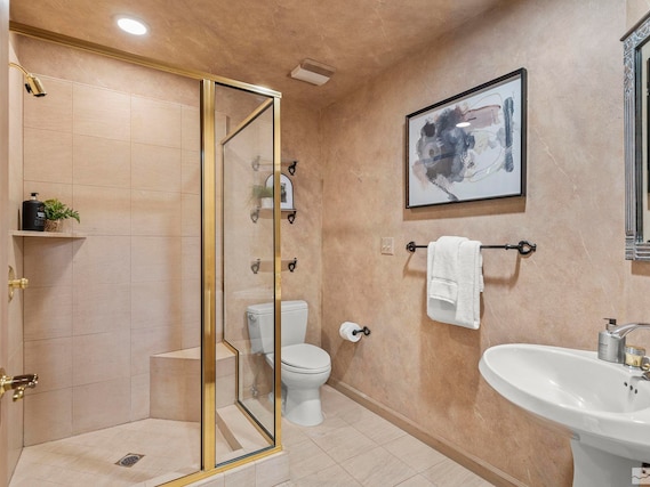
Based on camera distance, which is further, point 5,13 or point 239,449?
point 239,449

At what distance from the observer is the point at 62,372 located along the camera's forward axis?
207cm

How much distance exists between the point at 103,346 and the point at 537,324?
95.0 inches

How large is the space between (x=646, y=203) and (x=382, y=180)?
1.46 meters

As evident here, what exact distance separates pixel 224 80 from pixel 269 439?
1.81 meters

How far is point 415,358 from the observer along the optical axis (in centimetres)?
217

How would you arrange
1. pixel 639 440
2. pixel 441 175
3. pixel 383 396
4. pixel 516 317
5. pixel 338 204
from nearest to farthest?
pixel 639 440, pixel 516 317, pixel 441 175, pixel 383 396, pixel 338 204

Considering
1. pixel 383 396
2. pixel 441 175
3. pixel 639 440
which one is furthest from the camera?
pixel 383 396

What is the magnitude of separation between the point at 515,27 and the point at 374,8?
2.28 ft

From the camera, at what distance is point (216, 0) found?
1725mm

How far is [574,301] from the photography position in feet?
4.74

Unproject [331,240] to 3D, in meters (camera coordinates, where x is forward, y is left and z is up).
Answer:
(2.95, -0.06, 0.03)

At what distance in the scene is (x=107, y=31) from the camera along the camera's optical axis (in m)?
2.02

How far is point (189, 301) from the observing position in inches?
96.0

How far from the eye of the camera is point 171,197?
2378mm

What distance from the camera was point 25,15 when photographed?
1.88 m

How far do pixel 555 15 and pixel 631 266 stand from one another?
3.67ft

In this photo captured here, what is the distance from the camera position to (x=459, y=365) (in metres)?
1.90

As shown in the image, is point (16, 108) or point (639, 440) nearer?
point (639, 440)

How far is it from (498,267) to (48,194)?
248cm

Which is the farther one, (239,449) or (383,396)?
(383,396)

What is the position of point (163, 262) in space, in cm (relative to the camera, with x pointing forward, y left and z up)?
(236, 107, -13)

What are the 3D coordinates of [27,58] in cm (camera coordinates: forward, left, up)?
(196, 162, 101)
